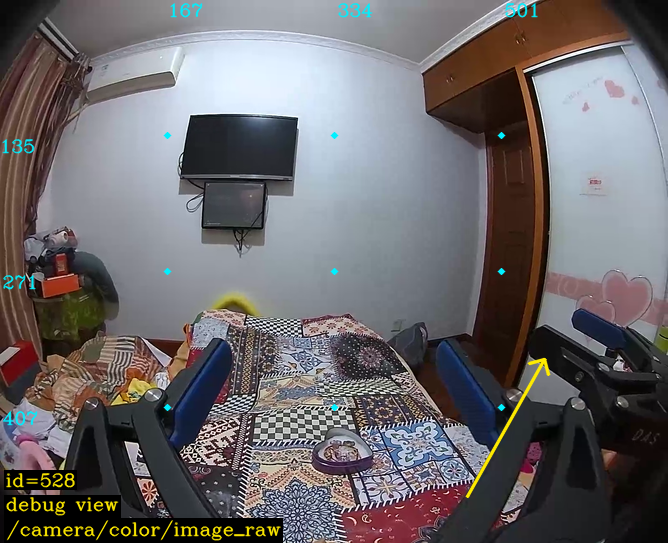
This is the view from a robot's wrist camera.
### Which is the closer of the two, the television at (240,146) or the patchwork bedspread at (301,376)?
patchwork bedspread

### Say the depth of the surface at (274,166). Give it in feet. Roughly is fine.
5

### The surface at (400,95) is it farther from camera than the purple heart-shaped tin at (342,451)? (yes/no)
Yes.

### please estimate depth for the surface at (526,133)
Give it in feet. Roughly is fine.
5

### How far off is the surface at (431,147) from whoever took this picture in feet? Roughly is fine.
6

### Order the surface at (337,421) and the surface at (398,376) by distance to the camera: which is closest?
surface at (337,421)

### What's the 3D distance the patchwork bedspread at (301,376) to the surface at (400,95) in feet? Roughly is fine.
7

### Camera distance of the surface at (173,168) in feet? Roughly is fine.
4

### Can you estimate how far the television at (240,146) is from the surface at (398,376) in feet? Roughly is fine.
5

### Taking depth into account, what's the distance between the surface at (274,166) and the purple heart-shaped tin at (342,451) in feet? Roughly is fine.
5

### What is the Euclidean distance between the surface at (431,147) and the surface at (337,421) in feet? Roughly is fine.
7

